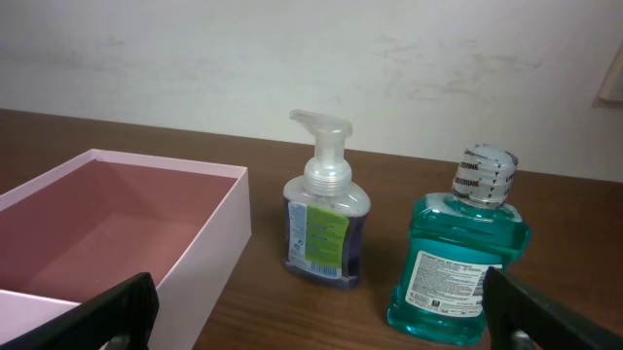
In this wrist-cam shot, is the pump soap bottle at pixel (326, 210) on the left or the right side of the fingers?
Right, as far as I can tell.
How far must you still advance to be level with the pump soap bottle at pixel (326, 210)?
I'd say 162 mm.
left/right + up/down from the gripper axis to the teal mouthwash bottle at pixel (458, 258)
The gripper should go 101 mm to the right and 70 mm down.
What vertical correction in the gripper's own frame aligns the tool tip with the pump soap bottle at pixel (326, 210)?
The TCP, moving up or down in the tool frame to center on the pump soap bottle at pixel (326, 210), needs to go 70 mm down.
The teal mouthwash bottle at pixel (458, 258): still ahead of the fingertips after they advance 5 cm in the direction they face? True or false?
True.
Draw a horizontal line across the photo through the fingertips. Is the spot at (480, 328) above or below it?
In the photo, the spot at (480, 328) is below the fingertips.
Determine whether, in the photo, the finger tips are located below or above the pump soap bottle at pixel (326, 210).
The finger tips appear below the pump soap bottle at pixel (326, 210) in the photo.
